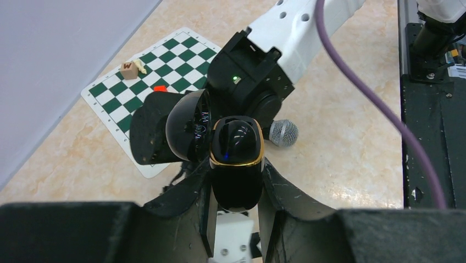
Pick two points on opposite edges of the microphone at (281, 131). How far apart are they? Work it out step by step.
Physical span ≈ 4.8 cm
Endpoints: (274, 143), (288, 120)
Apparent span = sqrt((288 - 274)^2 + (143 - 120)^2) = 27 px
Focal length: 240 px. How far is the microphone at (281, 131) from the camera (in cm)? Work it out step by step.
Distance = focal length * physical span / apparent span = 240 * 4.8 / 27 = 42.7 cm
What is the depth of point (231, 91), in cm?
23.0
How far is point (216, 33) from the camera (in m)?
0.658
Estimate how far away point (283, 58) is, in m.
0.216
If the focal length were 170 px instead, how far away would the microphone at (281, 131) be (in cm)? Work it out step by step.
Distance = focal length * physical span / apparent span = 170 * 4.8 / 27 = 30.2 cm
